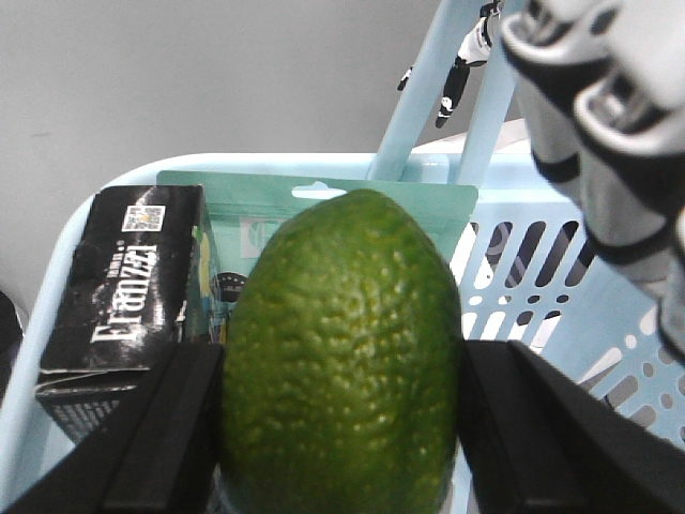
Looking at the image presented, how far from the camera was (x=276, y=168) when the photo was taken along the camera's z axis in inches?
8.96

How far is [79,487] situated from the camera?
0.07 metres

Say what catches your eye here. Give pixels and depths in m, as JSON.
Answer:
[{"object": "mint-green pouch", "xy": [252, 191], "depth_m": 0.227}, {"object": "big bumpy green fruit", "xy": [344, 352], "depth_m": 0.093}, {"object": "black packet", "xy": [122, 289], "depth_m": 0.183}, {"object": "pale blue basket", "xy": [61, 266], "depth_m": 0.192}]

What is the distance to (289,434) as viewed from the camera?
0.306 ft

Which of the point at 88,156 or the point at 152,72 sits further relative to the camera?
the point at 152,72

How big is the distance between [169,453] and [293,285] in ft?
0.11

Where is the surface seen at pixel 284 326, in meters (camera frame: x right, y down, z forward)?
(-0.011, 0.016, 0.096)

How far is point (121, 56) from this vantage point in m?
1.44

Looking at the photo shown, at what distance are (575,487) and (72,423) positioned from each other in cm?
16.2

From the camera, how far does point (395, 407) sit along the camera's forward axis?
0.09 m

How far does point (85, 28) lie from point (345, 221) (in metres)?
1.64

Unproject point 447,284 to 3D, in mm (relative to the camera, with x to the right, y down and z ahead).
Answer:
(22, 9, 110)

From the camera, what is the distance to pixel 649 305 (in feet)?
0.90

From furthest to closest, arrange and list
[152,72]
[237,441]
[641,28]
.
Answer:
[152,72]
[237,441]
[641,28]

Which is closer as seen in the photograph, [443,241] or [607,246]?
[607,246]

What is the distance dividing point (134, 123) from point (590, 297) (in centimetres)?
131.1

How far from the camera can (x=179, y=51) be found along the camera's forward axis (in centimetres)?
147.5

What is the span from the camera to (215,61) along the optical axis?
1.47m
